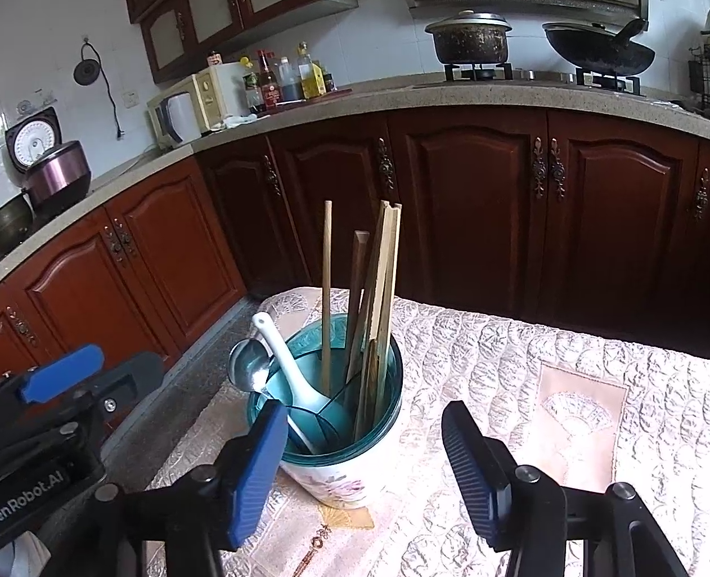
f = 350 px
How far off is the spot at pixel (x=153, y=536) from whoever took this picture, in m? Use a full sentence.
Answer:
The estimated depth of the spot at pixel (x=153, y=536) from the camera is 0.060 metres.
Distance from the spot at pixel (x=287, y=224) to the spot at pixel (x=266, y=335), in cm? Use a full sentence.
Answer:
The Euclidean distance from the spot at pixel (x=266, y=335) to the spot at pixel (x=287, y=224) measures 99.1 centimetres.
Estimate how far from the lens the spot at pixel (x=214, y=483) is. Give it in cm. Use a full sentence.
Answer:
From the lens, the spot at pixel (x=214, y=483) is about 7.6 centimetres away.
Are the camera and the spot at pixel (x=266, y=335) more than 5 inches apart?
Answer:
Yes
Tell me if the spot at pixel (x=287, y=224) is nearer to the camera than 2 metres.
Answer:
Yes
